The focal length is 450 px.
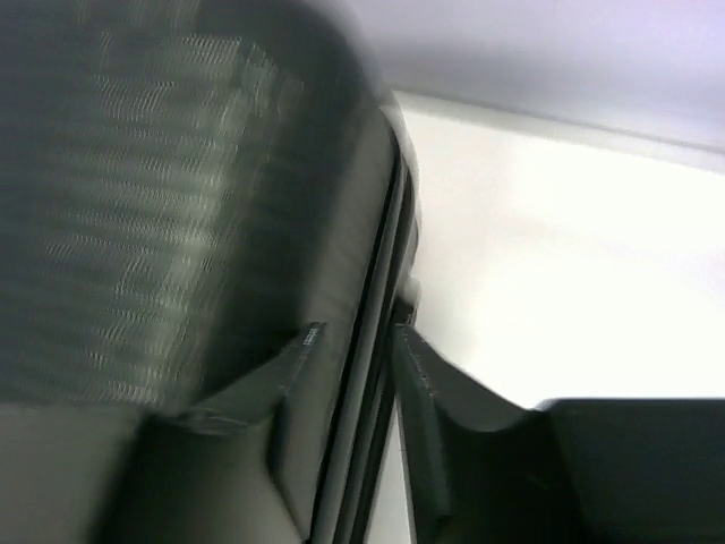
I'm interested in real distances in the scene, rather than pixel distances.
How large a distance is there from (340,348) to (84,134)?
120mm

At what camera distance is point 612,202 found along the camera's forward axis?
13.36 inches

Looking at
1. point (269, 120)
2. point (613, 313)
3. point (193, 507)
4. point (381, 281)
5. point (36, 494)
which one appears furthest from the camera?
point (613, 313)

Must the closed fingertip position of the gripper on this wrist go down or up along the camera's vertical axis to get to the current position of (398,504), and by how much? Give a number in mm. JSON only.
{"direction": "down", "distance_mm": 143}

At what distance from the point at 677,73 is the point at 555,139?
8.7cm

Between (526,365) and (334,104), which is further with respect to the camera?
(526,365)

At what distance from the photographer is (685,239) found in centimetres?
32.5

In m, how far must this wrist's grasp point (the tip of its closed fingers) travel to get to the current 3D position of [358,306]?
0.03

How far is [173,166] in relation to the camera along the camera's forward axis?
14.9 cm

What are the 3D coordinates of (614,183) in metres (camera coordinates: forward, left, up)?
(0.343, -0.191, 0.067)

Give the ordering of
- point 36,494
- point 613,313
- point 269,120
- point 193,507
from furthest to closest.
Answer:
point 613,313 > point 269,120 > point 193,507 > point 36,494

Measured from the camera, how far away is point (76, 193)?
151 millimetres

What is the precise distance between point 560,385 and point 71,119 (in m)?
0.32

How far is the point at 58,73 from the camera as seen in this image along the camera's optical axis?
0.16 m

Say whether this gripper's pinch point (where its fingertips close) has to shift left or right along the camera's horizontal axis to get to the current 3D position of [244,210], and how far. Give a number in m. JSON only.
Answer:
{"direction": "left", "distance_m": 0.040}

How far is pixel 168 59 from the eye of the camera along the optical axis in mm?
154

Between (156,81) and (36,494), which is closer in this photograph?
(36,494)

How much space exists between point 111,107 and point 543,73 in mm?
322

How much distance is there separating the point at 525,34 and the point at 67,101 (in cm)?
30.2

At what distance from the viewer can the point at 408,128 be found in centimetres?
38.4

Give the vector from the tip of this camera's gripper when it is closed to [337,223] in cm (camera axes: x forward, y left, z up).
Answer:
(1.5, 1.0, 3.8)

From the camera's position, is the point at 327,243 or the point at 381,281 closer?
the point at 327,243

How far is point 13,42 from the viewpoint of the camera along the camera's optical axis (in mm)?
163

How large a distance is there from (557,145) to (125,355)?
1.115 feet

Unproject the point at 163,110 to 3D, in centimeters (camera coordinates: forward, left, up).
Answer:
(15.2, 7.0, 5.5)

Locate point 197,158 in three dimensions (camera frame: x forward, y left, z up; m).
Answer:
(0.149, 0.056, 0.038)

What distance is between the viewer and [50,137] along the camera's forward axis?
15.5 centimetres
